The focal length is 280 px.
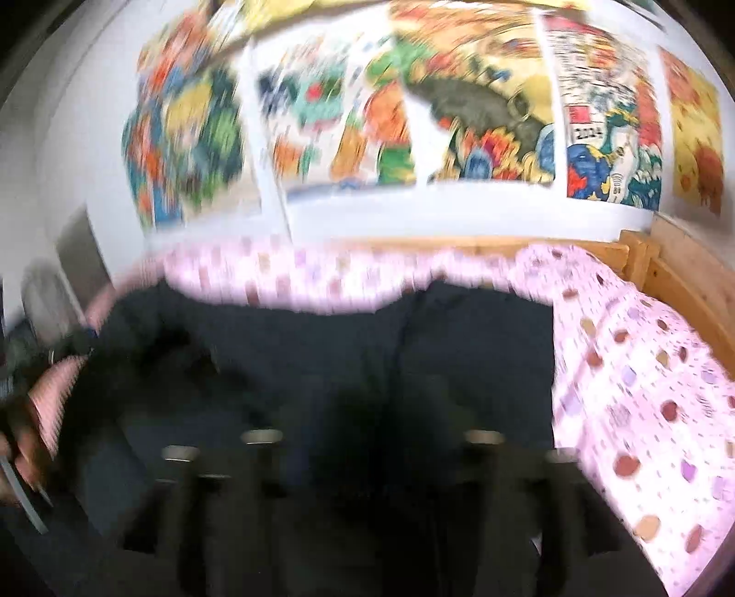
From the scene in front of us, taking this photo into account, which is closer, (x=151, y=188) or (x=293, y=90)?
(x=293, y=90)

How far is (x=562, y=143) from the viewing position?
13.12 inches

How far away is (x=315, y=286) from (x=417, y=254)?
141mm

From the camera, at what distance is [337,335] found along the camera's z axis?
225 millimetres

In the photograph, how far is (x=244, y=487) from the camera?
5.8cm

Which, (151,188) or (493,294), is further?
(151,188)

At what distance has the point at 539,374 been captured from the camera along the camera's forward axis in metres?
0.167

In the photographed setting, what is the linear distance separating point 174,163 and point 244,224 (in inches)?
10.38

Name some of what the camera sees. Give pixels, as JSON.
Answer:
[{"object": "pink sheet", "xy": [643, 391]}]

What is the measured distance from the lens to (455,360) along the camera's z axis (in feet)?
0.632

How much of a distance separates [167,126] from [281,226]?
0.419 m

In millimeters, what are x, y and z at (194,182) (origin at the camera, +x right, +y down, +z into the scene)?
(-405, -297, 522)

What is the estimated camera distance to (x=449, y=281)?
25.2cm

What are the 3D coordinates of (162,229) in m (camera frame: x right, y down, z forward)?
(-0.580, -0.228, 0.621)

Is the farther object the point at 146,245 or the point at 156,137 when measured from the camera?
the point at 146,245

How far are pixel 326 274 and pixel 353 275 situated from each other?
33mm

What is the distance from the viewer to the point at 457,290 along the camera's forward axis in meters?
0.241

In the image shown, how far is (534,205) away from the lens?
413 mm
